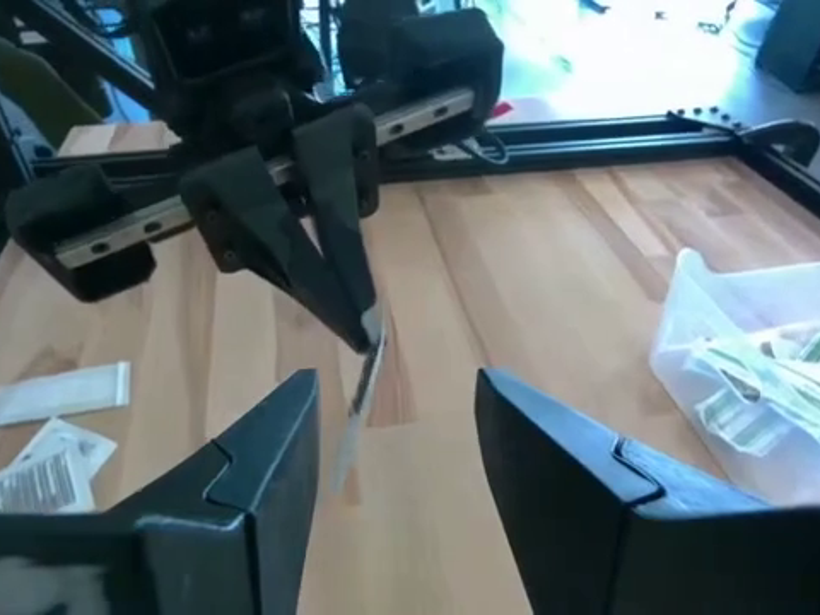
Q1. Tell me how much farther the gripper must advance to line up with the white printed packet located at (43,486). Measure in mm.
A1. 155 millimeters

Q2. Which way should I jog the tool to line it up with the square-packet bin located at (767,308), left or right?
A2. right

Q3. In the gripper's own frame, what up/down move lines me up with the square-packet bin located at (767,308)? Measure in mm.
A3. down: 81 millimeters

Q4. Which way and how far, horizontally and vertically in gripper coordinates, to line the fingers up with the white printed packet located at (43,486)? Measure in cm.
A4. left: 18.5 centimeters / down: 14.7 centimeters

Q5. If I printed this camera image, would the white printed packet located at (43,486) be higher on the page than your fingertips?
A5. no

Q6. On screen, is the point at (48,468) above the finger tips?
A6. no

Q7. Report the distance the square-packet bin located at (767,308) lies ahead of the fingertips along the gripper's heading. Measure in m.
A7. 0.256 meters

